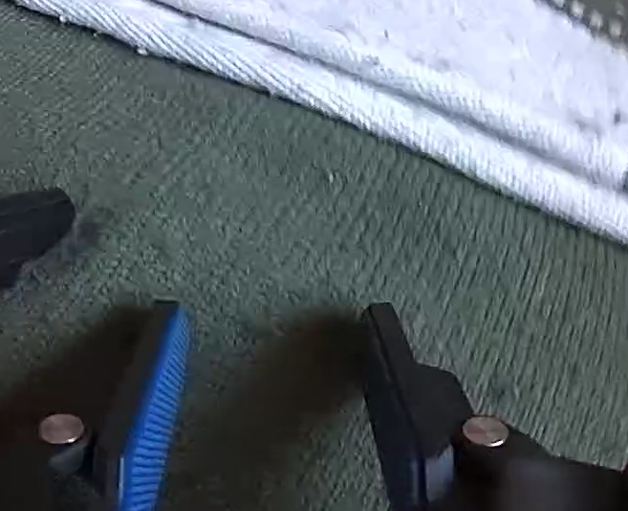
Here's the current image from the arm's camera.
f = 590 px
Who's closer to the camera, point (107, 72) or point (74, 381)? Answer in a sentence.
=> The nearer one is point (74, 381).
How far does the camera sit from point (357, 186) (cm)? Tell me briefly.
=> About 15.3 cm.
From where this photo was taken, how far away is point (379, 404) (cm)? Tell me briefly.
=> Roughly 9.4 cm.
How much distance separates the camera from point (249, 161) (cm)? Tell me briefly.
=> 15.3 cm.
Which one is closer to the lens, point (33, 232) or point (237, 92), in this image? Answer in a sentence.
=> It looks like point (33, 232) is nearer.
